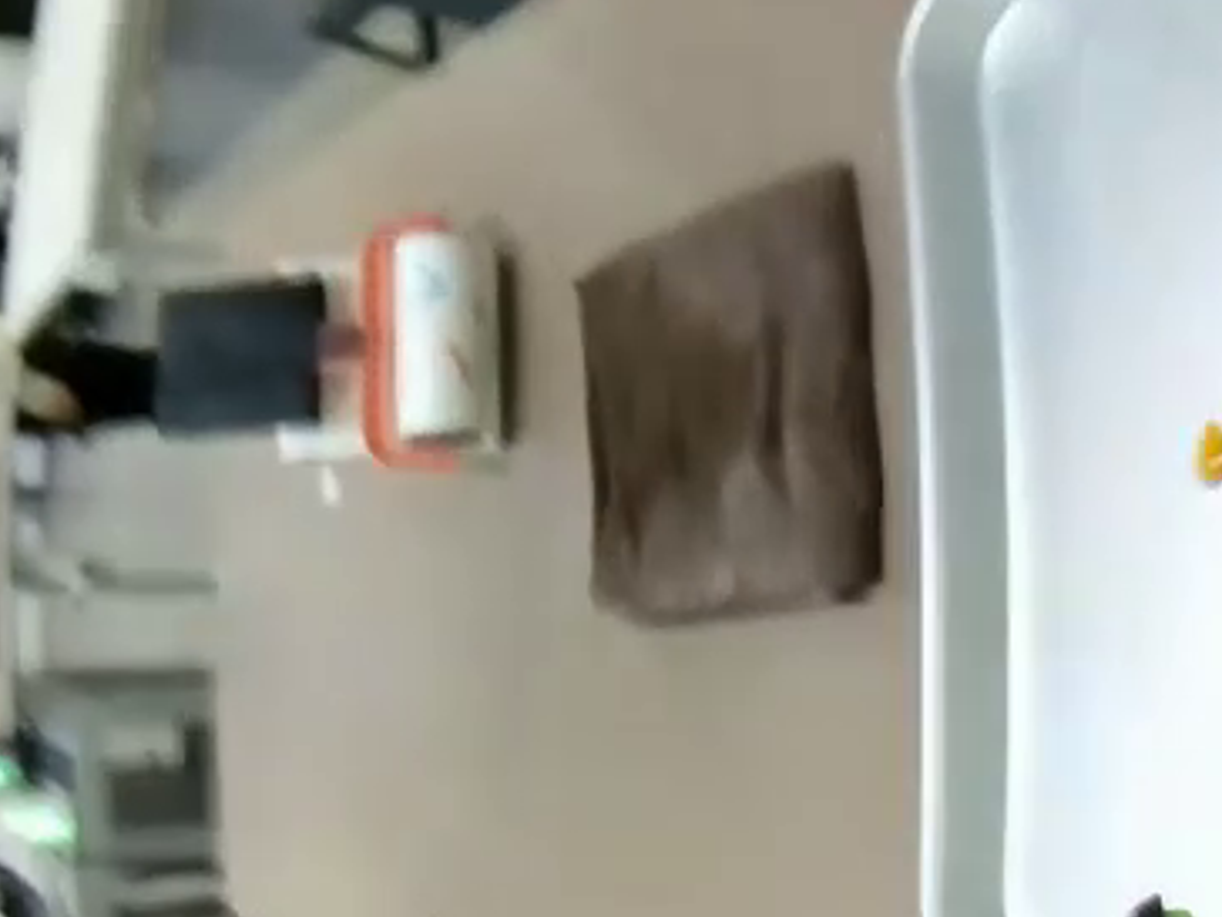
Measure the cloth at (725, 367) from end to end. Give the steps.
Physical span ~ 16.0 cm
Edge pixels: (715, 211), (742, 613)
Apparent span = sqrt((742 - 715)**2 + (613 - 211)**2) = 403 px
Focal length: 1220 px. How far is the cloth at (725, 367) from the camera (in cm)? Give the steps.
Depth = focal length * physical span / apparent span = 1220 * 16.0 / 403 = 48.4 cm
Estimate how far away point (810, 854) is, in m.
0.440
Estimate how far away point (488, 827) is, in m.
0.632
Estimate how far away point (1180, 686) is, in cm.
31.7
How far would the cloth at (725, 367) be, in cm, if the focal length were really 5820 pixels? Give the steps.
Depth = focal length * physical span / apparent span = 5820 * 16.0 / 403 = 231.1 cm
